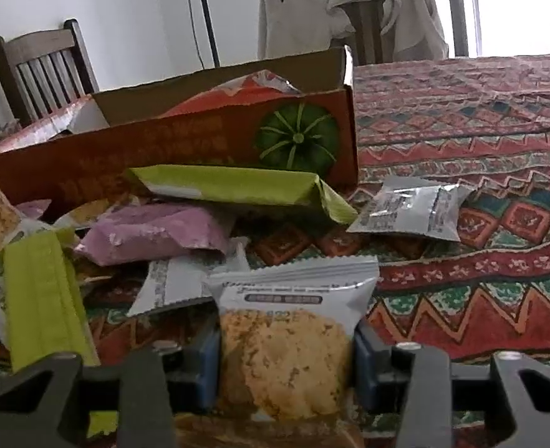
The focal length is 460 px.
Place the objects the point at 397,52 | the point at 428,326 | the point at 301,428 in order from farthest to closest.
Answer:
1. the point at 397,52
2. the point at 428,326
3. the point at 301,428

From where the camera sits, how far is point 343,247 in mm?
255

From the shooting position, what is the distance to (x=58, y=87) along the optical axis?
1.167 metres

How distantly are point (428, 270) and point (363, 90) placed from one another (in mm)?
414

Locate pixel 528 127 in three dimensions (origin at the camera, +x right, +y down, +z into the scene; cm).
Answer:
(23.1, -8.8, 37.2)

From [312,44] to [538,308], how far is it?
3.927 feet

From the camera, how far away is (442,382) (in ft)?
0.257

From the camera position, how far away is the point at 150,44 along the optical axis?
1.828 meters

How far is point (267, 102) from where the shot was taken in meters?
0.299

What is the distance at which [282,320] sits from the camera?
120mm

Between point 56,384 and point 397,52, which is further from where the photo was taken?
point 397,52

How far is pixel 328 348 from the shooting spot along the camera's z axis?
0.375 feet

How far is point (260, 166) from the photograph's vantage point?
323mm

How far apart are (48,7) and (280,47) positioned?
28.09 inches

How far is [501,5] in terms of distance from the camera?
302.2 centimetres

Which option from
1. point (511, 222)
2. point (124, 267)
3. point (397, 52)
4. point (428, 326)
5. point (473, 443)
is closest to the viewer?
point (473, 443)

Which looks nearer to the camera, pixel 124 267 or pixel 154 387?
pixel 154 387

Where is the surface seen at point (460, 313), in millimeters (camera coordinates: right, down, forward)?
(80, 39, 187)

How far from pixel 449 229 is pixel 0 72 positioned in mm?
1096

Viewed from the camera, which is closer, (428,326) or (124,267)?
(428,326)

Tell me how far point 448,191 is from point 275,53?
1126 mm

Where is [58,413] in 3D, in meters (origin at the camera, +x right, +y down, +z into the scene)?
(-0.036, 0.031, 0.067)

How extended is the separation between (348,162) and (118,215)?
15.7cm
